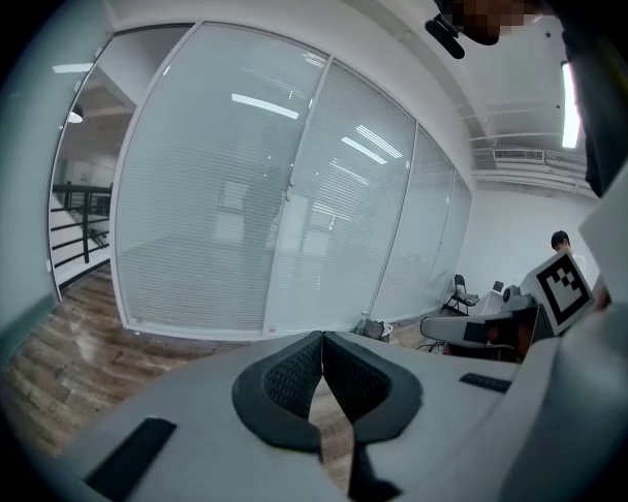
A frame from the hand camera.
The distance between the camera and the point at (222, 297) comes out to 0.95 m.
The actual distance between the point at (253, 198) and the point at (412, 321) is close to 2.50 m.
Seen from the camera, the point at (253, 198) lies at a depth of 0.89 m.
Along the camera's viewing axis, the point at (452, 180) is 1.68 m out.
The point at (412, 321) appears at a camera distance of 1.93 m.
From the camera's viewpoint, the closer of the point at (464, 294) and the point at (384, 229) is the point at (384, 229).
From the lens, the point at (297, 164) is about 0.92 m away.
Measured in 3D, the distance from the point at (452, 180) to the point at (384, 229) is 1.64 m.
